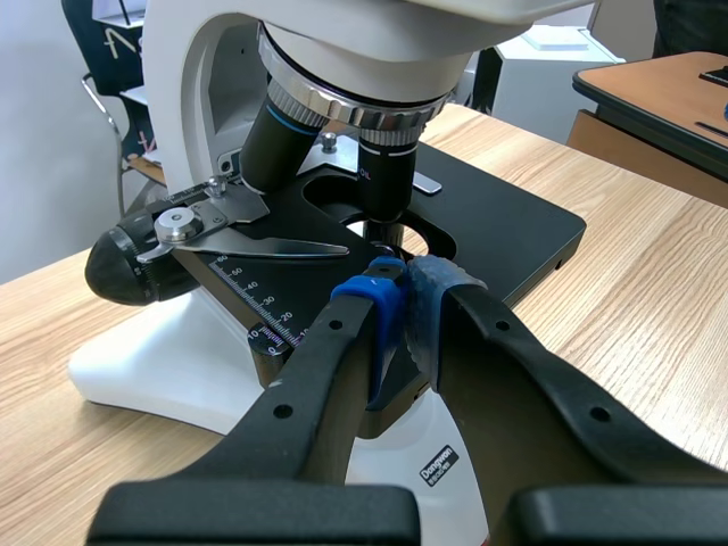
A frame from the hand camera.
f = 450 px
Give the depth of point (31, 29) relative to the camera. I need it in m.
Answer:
About 1.060 meters from the camera.
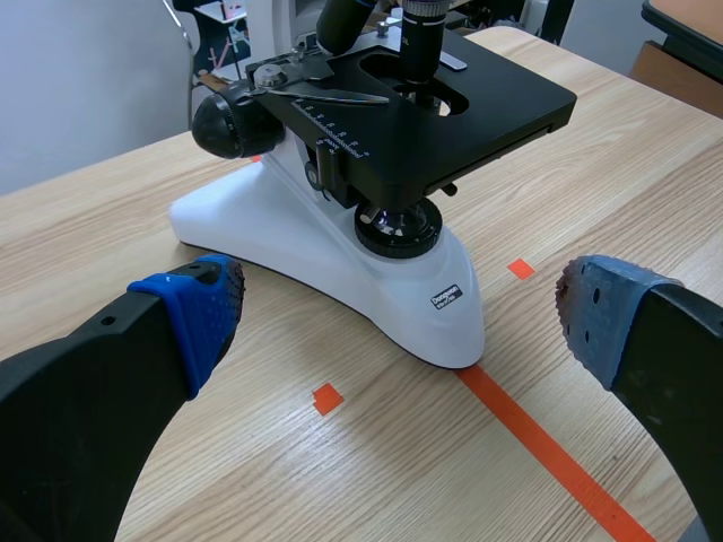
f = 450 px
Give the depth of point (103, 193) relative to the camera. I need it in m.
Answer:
About 0.472 meters from the camera.
